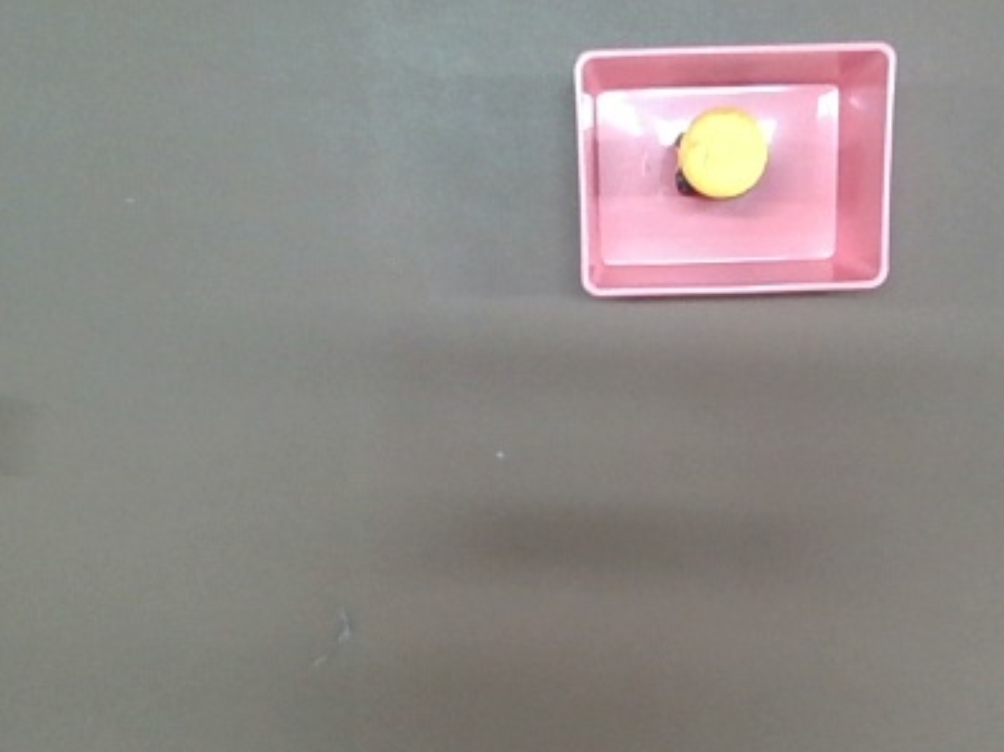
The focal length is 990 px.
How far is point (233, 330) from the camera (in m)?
0.540
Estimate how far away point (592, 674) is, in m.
0.594
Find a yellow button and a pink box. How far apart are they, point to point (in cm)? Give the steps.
Yellow button: at (722, 154), depth ~ 43.8 cm
Pink box: at (735, 59), depth ~ 46.3 cm
Gap in the image plane ~ 5.4 cm
Depth gap = 46.3 - 43.8 = 2.5 cm
Total distance = sqrt(gap in the image plane**2 + depth gap**2) = sqrt(5.4**2 + 2.5**2) = 6.0 cm
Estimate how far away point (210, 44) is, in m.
0.502
